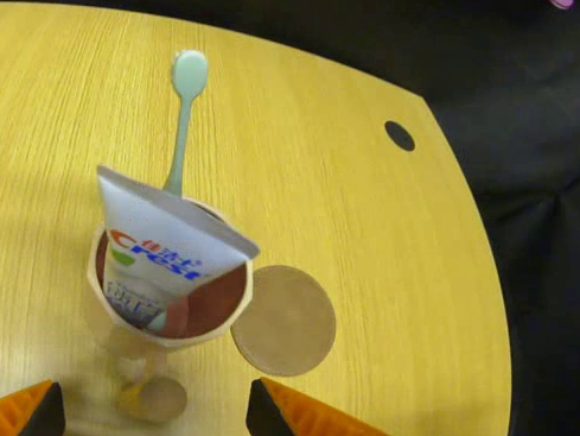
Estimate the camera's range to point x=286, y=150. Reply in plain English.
35.7 cm, roughly.
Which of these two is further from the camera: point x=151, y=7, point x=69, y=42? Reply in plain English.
Probably point x=151, y=7.
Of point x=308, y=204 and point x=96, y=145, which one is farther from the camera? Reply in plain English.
It's point x=308, y=204.
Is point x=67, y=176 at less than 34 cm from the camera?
yes
